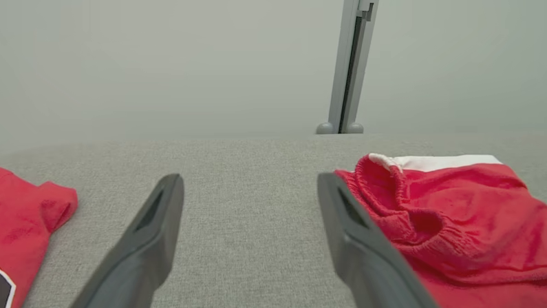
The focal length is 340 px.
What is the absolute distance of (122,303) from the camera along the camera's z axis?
0.063 metres

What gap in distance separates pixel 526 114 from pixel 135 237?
1041 millimetres

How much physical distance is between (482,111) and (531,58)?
0.155 meters

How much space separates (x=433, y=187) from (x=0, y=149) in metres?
0.912

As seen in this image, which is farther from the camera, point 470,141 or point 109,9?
point 109,9

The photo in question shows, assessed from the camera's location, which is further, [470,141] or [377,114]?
[377,114]

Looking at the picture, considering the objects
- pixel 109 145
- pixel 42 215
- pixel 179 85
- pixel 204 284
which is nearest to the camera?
pixel 204 284

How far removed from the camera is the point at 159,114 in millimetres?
765

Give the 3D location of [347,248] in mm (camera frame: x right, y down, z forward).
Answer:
(18, 23, 81)

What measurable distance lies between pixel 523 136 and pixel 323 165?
13.47 inches

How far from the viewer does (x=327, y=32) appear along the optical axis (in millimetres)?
721

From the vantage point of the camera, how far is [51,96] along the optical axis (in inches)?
28.15

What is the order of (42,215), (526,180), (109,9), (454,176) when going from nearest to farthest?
(42,215) < (454,176) < (526,180) < (109,9)

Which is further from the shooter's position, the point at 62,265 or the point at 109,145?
the point at 109,145

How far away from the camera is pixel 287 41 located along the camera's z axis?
72.0cm

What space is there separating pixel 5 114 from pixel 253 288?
782mm

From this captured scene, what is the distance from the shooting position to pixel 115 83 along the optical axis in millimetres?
718

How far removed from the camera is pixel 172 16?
2.192ft

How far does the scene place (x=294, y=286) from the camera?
24.0 centimetres

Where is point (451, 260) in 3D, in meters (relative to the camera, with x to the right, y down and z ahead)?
(0.113, 0.068, 0.216)

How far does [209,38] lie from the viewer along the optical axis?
69.8cm

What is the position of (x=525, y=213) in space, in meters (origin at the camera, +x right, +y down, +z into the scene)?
(0.172, 0.041, 0.232)

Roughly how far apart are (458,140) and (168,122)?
587 mm
